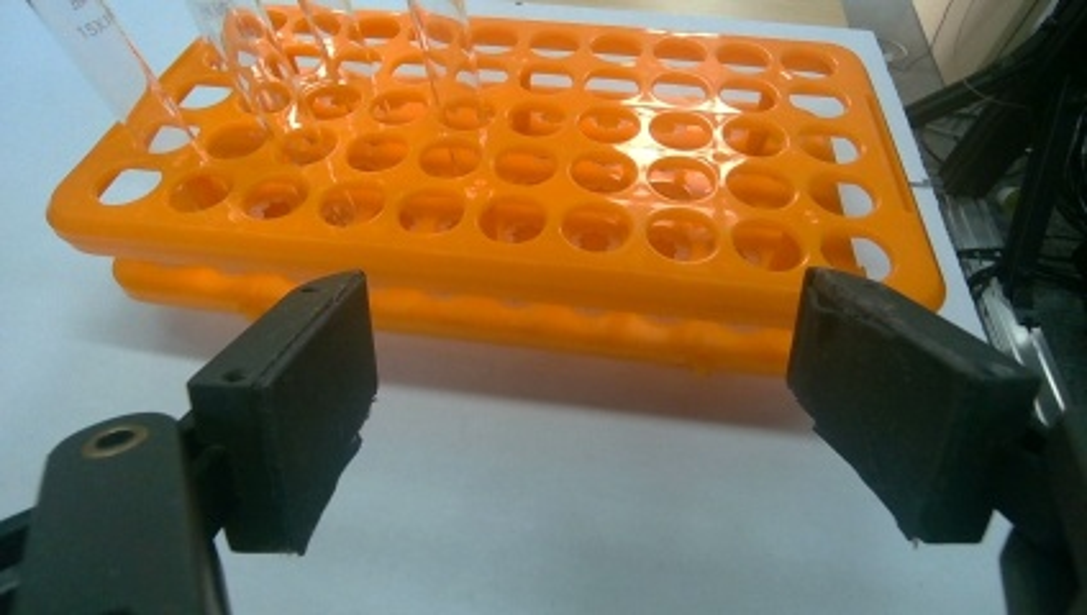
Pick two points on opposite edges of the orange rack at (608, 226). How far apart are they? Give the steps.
Actual span: about 24.1 cm
Edge pixels: (90, 152), (918, 218)
Span in pixels = sqrt((918 - 90)^2 + (218 - 152)^2) = 831 px
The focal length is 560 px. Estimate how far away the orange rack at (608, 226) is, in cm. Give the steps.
Depth = focal length * actual span / span in pixels = 560 * 24.1 / 831 = 16.2 cm
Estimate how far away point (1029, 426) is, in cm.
6.7
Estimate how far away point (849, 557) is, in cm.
14.5
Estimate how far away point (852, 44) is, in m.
0.296
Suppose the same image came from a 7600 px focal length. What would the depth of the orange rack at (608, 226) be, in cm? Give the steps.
Depth = focal length * actual span / span in pixels = 7600 * 24.1 / 831 = 220.4 cm
